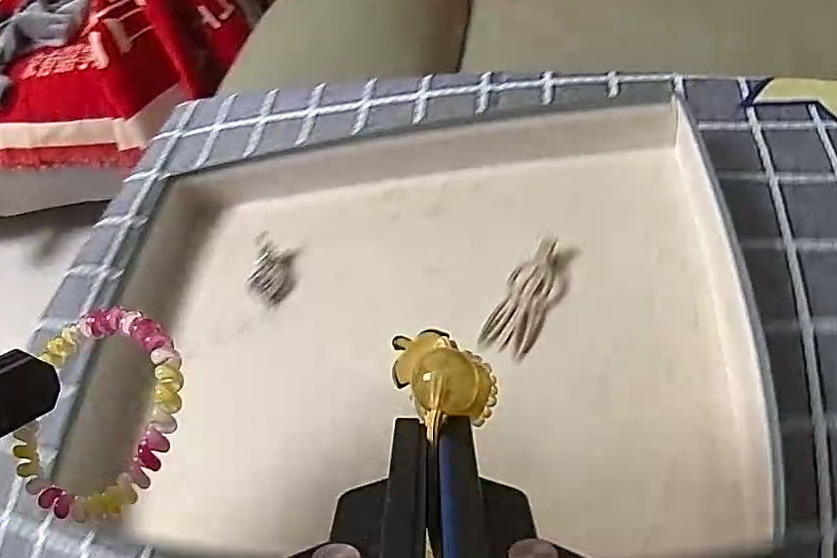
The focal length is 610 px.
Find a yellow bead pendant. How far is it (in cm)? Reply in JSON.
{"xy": [446, 376], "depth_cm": 11.9}
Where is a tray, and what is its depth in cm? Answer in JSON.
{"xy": [730, 341], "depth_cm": 21.8}
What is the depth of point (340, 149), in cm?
31.7
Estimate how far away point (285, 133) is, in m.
0.394
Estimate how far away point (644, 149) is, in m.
0.292
